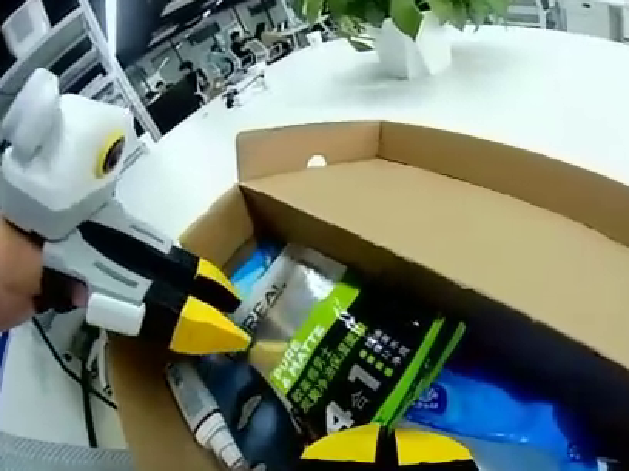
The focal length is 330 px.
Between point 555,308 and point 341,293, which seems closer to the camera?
point 555,308

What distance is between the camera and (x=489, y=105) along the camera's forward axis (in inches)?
14.48

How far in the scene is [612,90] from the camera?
0.992ft

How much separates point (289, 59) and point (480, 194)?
142.9cm

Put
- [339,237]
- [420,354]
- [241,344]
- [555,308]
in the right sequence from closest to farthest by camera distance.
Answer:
1. [555,308]
2. [420,354]
3. [339,237]
4. [241,344]

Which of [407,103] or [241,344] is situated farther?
[407,103]

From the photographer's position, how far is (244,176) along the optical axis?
24.7cm

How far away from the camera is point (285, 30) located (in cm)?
544.8

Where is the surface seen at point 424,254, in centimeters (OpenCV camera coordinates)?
(4.4, 0.7, 12.4)

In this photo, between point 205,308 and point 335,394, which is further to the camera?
point 205,308

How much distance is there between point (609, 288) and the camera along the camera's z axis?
0.094m

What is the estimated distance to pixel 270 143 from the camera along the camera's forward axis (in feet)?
0.831

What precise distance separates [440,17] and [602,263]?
1.449ft

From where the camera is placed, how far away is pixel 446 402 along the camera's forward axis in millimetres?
106

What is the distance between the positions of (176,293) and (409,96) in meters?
0.457

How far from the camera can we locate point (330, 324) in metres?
0.157

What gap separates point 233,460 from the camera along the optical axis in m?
0.154

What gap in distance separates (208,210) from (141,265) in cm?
6.7

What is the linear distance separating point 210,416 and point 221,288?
0.276 feet

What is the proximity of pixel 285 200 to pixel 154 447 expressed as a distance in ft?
0.529

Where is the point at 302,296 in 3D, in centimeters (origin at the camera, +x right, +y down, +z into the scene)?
(-0.7, 3.4, 18.3)

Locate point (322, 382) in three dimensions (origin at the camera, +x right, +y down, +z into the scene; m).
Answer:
(0.002, 0.069, 0.143)

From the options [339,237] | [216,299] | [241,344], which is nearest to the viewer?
[339,237]
